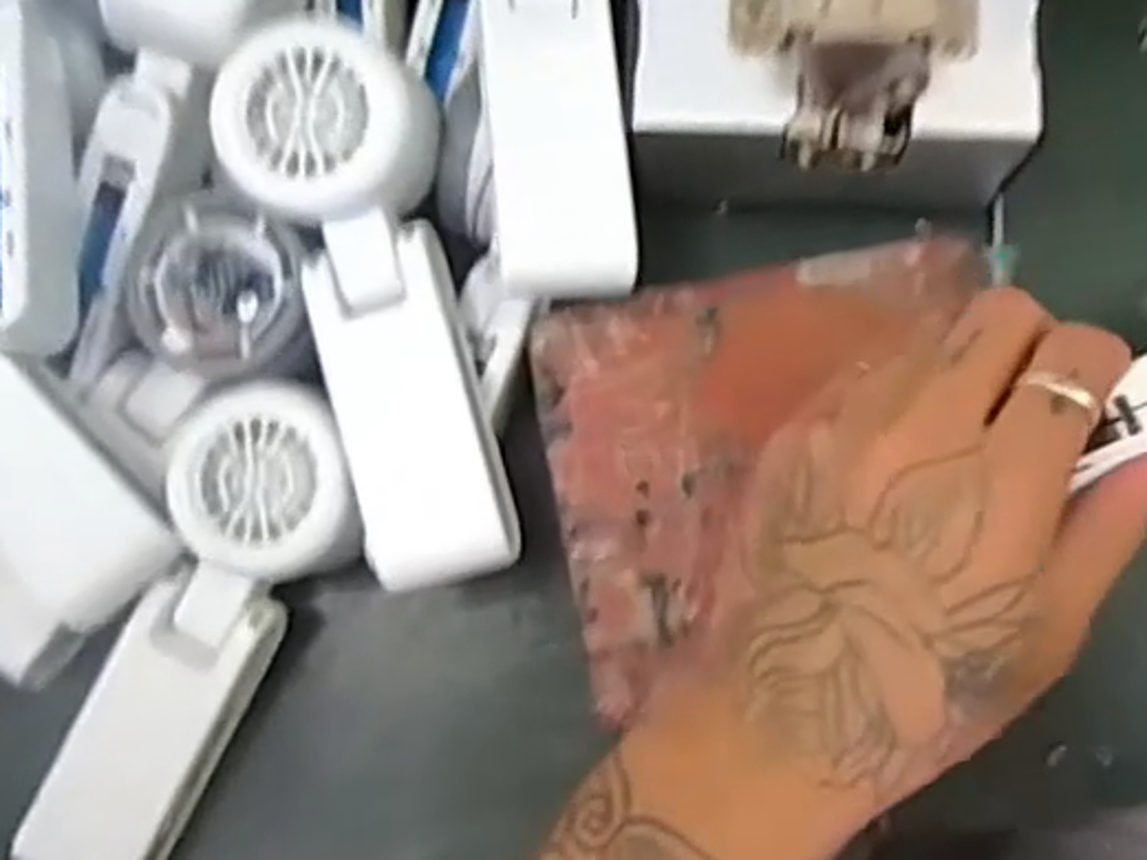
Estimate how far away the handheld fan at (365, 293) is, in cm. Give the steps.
Edge pixels: (303, 16), (417, 589)
Actual size: about 17.4 cm
Apparent size = sqrt((417 - 303)^2 + (589 - 16)^2) = 584 px
Focal length: about 1250 px
Depth = focal length * actual size / apparent size = 1250 * 17.4 / 584 = 37.2 cm
